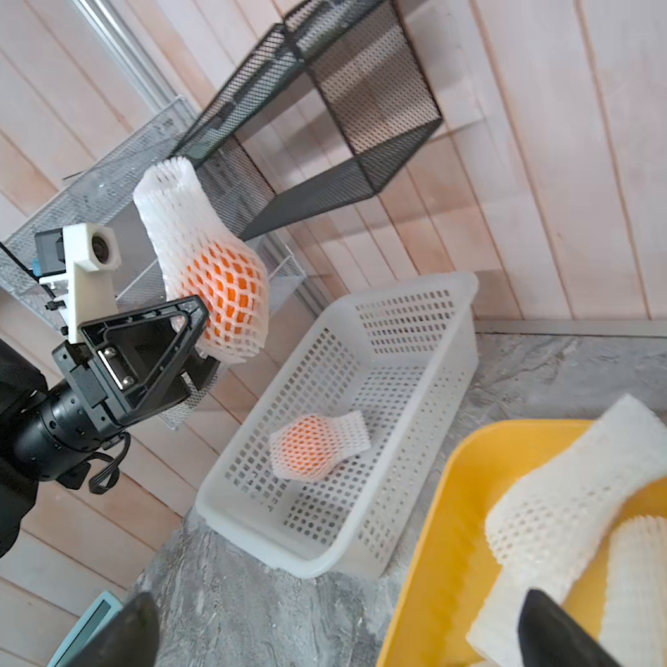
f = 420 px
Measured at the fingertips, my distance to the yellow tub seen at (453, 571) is 0.289 metres.
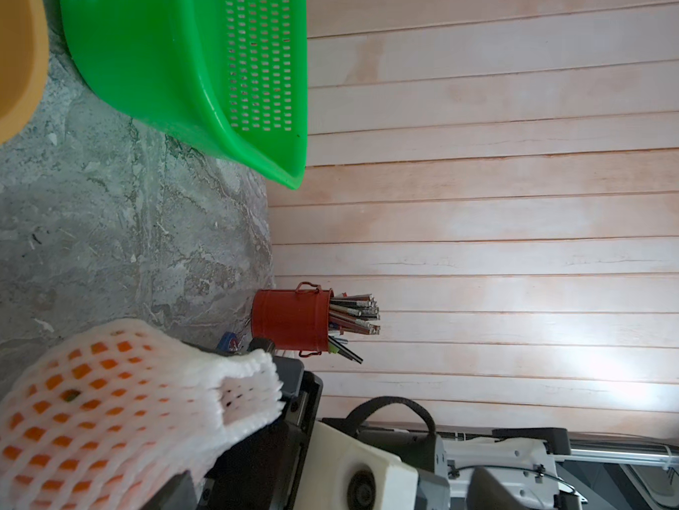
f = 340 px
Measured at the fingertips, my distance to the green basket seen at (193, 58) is 0.177 metres.
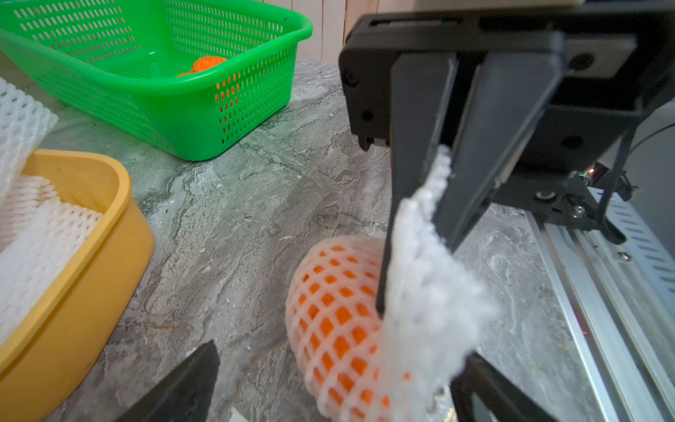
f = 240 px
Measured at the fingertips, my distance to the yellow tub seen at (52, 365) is 0.139 metres.
